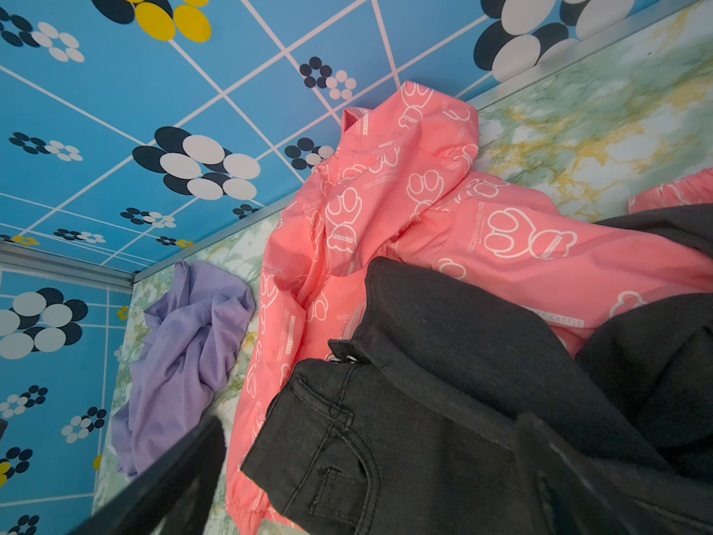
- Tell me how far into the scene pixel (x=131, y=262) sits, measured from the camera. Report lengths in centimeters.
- Approximately 73.4 centimeters.
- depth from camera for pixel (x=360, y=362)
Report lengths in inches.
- Approximately 10.6 inches.
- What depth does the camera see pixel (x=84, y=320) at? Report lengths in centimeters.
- Approximately 70.5 centimeters.
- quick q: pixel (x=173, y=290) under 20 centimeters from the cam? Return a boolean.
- False
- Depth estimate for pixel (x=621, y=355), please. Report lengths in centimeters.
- Approximately 19.5 centimeters.
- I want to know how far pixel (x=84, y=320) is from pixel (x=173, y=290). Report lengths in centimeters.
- Approximately 30.0 centimeters.
